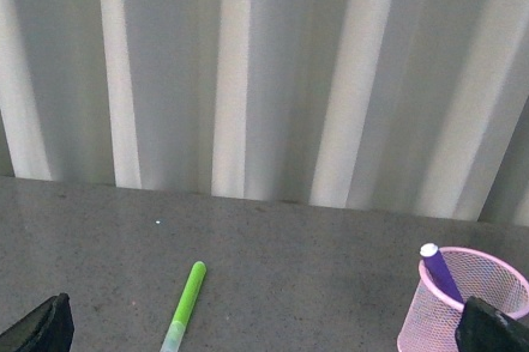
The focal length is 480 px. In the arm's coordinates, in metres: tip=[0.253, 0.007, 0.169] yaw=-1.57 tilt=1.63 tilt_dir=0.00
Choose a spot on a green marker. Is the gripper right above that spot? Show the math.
Green marker: pixel (184, 309)
Spot straight below the gripper: below the image
Error right in the image ≈ -0.033 m
Error up in the image ≈ 0.306 m
Image right, in the arm's axes = (cos(yaw), sin(yaw)) = (cos(-1.57), sin(-1.57)) = (0.001, -1.000)
Image up, in the arm's axes = (-sin(yaw), cos(yaw)) = (1.000, 0.001)
Move = error right × image right + error up × image up = -0.033 × (0.001, -1.000) + 0.306 × (1.000, 0.001) = (0.306, 0.033) m
Target = tip + move = (0.253, 0.007) + (0.306, 0.033) = (0.559, 0.040) m
Distance to move = √(0.306² + 0.033²) = 0.308 m
Lined up (within 0.02 m)? 0.308 ≥ 0.02, so no
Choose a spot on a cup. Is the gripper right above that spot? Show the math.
Cup: pixel (427, 345)
Spot straight below the gripper: below the image
Error right in the image ≈ 0.183 m
Error up in the image ≈ 0.238 m
Image right, in the arm's axes = (cos(yaw), sin(yaw)) = (cos(-1.57), sin(-1.57)) = (0.001, -1.000)
Image up, in the arm's axes = (-sin(yaw), cos(yaw)) = (1.000, 0.001)
Move = error right × image right + error up × image up = 0.183 × (0.001, -1.000) + 0.238 × (1.000, 0.001) = (0.238, -0.183) m
Target = tip + move = (0.253, 0.007) + (0.238, -0.183) = (0.491, -0.176) m
Distance to move = √(0.238² + (-0.183)²) = 0.300 m
Lined up (within 0.02 m)? 0.300 ≥ 0.02, so no
